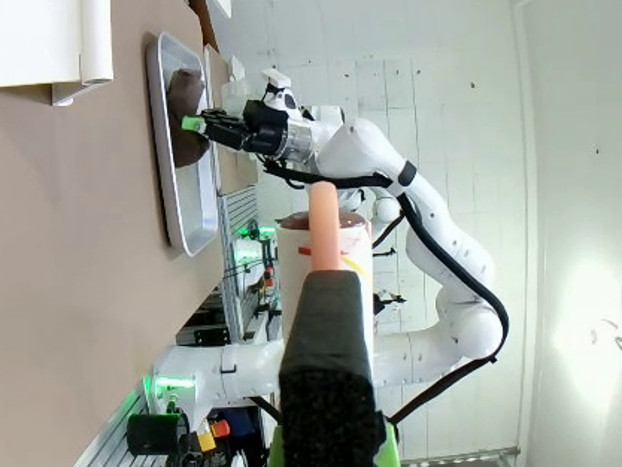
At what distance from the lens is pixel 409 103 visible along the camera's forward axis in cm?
383.4

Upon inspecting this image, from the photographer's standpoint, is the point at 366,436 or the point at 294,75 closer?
the point at 366,436

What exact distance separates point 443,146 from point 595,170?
1.269 metres

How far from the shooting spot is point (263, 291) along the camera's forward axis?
265.2 cm

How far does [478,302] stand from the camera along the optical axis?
999mm

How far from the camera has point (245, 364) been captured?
1058 mm

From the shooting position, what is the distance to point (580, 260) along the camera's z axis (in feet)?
10.028

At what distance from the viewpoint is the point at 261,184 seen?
3.771 meters

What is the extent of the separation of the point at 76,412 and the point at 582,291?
3.206 meters

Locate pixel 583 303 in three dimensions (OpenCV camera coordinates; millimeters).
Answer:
(1678, 399, 3021)

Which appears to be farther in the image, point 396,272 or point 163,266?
point 396,272

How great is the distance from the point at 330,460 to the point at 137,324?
1.981 ft

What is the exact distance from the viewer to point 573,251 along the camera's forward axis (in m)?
3.178

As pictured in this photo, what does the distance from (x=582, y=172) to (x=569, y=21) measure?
917 mm

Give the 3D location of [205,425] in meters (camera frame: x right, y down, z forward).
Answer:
(-0.243, 0.441, 1.177)

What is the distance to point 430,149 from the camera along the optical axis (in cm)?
386.3

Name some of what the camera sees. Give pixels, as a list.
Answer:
- roller [324, 333]

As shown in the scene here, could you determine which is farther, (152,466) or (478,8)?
(478,8)
